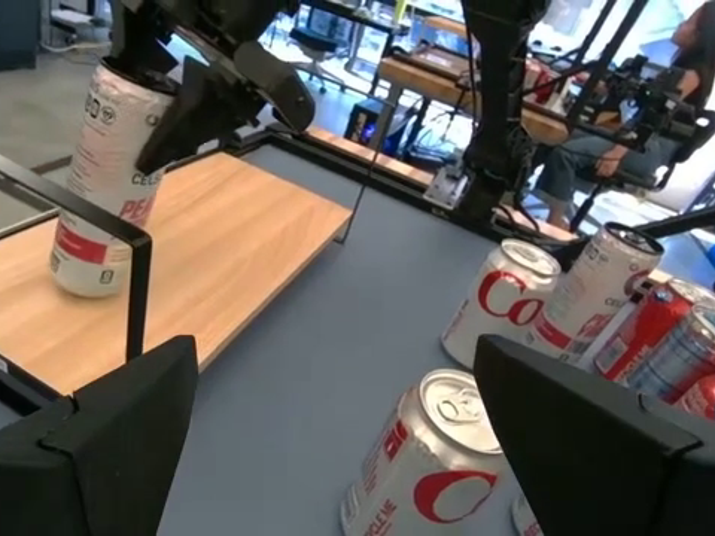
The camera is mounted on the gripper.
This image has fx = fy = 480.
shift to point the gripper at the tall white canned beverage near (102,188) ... left: 129 mm / up: 3 mm
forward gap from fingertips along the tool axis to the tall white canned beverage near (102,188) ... 202 mm
